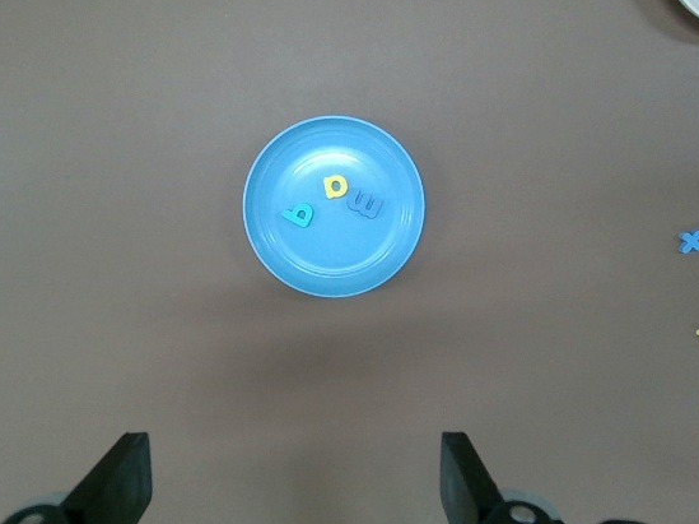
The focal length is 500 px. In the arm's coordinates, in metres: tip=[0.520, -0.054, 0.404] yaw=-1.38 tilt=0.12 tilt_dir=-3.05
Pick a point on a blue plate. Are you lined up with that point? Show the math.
Blue plate: at (338, 245)
Going straight down, the gripper lands at: (323, 236)
Gap right in the picture ≈ 0.016 m
Gap up in the picture ≈ -0.011 m
Picture right, in the arm's axes = (cos(yaw), sin(yaw)) = (cos(-1.38), sin(-1.38)) = (0.190, -0.982)
Picture up, in the arm's axes = (-sin(yaw), cos(yaw)) = (0.982, 0.190)
Move = gap right · picture right + gap up · picture up = 0.016 · (0.190, -0.982) + (-0.011) · (0.982, 0.190) = (-0.008, -0.018) m
New position = tip + move = (0.520, -0.054) + (-0.008, -0.018) = (0.512, -0.072) m
Distance to move = √((-0.008)² + (-0.018)²) = 0.01970 m
Lined up (within 0.02 m)? 0.01970 < 0.02, so yes
